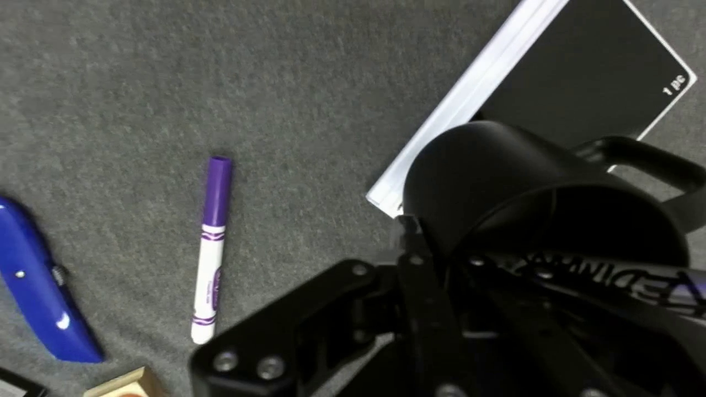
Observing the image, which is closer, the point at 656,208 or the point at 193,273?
the point at 656,208

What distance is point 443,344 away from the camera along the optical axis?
8.3cm

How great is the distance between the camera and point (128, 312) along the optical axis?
0.30 meters

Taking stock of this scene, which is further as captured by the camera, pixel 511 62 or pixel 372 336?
pixel 511 62

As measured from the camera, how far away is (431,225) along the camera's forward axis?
0.16 metres

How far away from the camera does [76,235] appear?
275 millimetres

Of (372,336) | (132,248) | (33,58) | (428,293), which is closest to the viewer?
(428,293)

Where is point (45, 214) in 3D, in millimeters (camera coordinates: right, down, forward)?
(-204, 9, 268)

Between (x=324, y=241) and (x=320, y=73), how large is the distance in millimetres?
116

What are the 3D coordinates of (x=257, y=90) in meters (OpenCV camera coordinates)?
(-0.060, -0.070, 0.255)

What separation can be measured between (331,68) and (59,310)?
25.0 centimetres

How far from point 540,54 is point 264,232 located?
21.5 centimetres

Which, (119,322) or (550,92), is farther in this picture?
(119,322)

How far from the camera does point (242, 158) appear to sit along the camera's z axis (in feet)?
0.88

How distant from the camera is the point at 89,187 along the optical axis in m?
0.27

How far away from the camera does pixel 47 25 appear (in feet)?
0.77

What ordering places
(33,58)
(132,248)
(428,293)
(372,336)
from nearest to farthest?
1. (428,293)
2. (372,336)
3. (33,58)
4. (132,248)

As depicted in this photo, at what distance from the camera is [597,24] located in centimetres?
24.8

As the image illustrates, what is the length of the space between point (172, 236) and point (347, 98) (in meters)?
0.15

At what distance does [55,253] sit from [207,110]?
14.7 cm

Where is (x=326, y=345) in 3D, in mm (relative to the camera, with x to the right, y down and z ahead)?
(-7, 39, 109)

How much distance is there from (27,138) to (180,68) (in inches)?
4.18

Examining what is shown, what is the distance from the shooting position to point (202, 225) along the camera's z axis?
281mm
